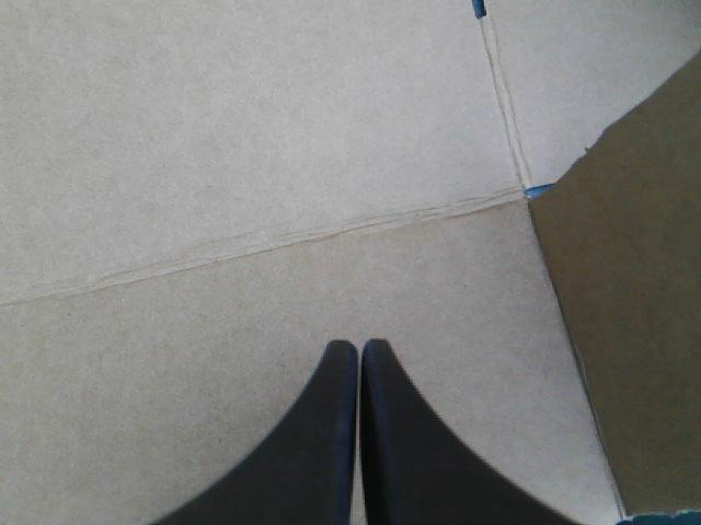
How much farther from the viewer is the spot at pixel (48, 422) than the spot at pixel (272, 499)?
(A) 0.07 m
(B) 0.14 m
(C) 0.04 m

(B) 0.14 m

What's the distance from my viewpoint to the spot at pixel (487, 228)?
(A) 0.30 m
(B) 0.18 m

(B) 0.18 m

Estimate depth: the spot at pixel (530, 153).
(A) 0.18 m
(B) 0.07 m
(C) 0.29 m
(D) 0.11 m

(A) 0.18 m

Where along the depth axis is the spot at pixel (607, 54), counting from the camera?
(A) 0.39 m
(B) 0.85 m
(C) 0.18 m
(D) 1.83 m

(C) 0.18 m

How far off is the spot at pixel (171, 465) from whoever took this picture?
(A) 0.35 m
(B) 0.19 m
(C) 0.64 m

(B) 0.19 m

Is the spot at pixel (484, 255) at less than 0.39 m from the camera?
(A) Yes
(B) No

(A) Yes

